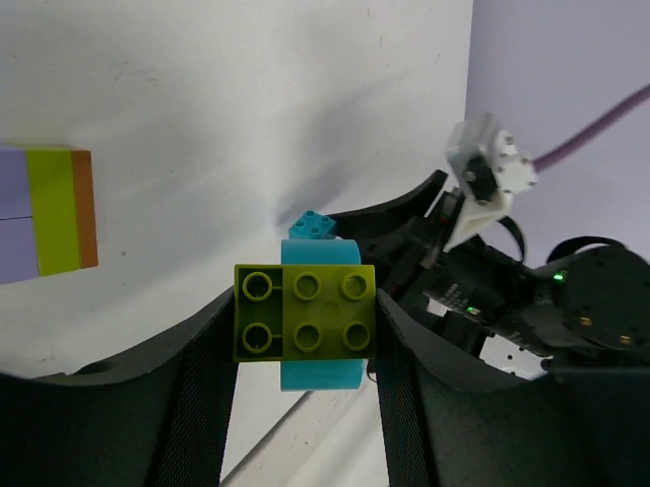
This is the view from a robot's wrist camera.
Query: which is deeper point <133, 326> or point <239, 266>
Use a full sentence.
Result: Given point <133, 326> and point <239, 266>, the farther one from the lens is point <133, 326>.
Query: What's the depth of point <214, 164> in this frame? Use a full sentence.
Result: From the lens, point <214, 164> is about 30.2 cm away.
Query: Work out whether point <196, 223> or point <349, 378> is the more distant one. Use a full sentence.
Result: Of the two, point <196, 223> and point <349, 378>, the farther is point <196, 223>.
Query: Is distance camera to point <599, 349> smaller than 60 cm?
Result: Yes
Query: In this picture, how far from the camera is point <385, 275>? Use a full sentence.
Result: The distance from the camera to point <385, 275> is 28.9 cm.
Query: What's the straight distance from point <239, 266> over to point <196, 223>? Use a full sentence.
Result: Point <196, 223> lies at a distance from point <239, 266> of about 18.6 cm.
